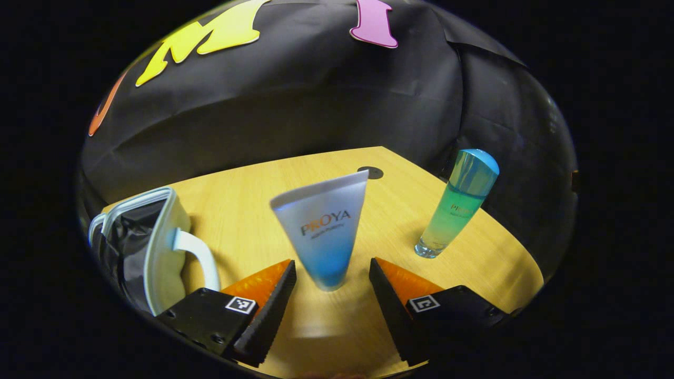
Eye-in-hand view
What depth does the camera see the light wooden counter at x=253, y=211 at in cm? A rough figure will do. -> 22cm
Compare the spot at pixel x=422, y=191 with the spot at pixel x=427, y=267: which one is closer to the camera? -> the spot at pixel x=427, y=267
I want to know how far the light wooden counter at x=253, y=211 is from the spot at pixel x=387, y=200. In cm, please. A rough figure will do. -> 20cm
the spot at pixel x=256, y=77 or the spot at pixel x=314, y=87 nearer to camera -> the spot at pixel x=256, y=77
